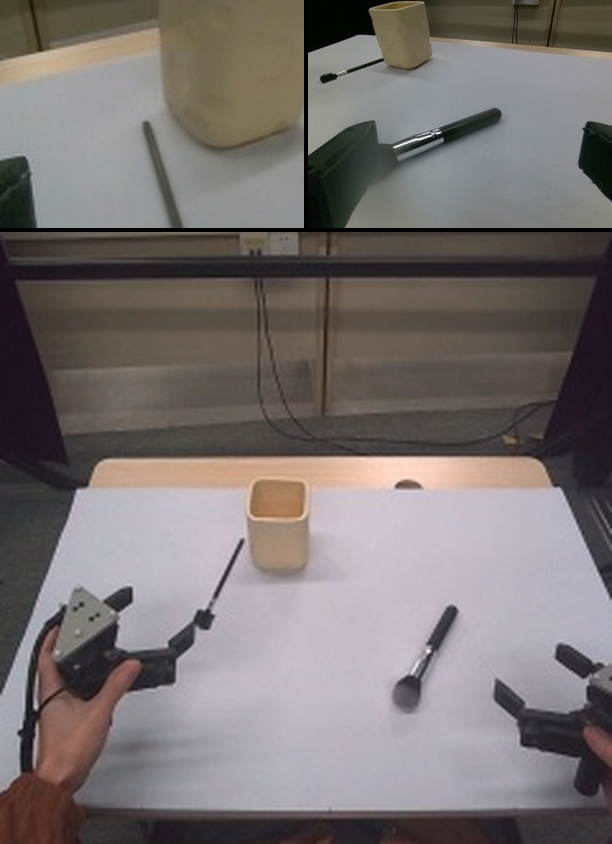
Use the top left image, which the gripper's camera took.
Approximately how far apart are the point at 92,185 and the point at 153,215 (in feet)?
0.149

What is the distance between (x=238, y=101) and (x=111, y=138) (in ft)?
0.304

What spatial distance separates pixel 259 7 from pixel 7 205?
0.202 meters

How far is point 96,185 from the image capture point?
28.0cm

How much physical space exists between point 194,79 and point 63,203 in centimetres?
10.4

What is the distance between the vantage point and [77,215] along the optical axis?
25.9 centimetres

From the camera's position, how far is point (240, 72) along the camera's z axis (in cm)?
26.8

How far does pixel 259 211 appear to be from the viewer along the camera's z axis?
0.253 m

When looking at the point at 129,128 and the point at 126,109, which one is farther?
the point at 126,109

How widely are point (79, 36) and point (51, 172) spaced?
4.395ft

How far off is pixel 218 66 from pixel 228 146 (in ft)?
0.194

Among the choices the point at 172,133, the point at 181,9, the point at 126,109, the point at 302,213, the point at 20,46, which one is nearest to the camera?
the point at 302,213

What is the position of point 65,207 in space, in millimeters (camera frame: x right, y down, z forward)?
(-47, 52, 265)

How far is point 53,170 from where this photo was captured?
11.60 inches

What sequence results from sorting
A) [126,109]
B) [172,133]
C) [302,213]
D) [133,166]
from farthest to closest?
[126,109] > [172,133] > [133,166] > [302,213]

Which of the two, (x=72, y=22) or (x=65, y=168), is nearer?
(x=65, y=168)

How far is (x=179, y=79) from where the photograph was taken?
30.2 cm

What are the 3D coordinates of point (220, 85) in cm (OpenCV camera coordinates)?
(4.0, -1.6, 27.2)

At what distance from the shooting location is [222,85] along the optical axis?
271 millimetres

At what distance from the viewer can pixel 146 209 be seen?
260 millimetres

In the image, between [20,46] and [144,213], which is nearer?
[144,213]

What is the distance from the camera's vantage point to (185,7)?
10.51 inches

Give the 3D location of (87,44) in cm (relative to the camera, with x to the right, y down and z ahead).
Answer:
(-6.7, -7.3, 51.8)
